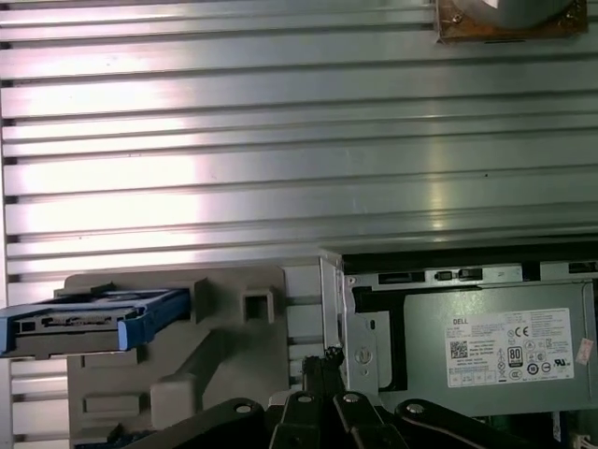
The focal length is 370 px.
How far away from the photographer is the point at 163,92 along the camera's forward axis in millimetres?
376

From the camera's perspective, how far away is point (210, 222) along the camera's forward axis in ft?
1.228

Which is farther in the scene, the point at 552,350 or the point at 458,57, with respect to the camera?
the point at 458,57

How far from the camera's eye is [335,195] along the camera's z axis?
1.238 feet

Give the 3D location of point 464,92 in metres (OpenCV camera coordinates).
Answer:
(0.174, -0.143, 0.383)

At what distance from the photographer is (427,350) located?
218 millimetres

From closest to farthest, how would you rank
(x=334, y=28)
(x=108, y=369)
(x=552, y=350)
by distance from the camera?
(x=552, y=350) < (x=108, y=369) < (x=334, y=28)

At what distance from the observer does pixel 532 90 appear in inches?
15.14

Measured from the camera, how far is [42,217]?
372mm

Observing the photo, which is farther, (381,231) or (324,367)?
(381,231)

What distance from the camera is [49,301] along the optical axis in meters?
0.287

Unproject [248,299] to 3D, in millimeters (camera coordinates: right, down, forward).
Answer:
(-46, 65, 344)

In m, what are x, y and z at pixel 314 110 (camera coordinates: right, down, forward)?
(0.017, -0.121, 0.379)

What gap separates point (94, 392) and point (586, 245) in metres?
0.418

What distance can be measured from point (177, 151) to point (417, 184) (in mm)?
246

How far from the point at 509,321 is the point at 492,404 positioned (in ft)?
0.166

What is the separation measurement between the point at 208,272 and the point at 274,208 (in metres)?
0.091

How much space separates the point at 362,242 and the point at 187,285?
0.574ft

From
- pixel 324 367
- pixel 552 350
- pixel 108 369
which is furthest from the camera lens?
pixel 108 369

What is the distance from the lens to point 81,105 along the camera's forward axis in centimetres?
37.5

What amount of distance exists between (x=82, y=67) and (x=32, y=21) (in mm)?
72

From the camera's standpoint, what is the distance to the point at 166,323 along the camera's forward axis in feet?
0.902

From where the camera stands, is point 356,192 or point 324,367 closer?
point 324,367
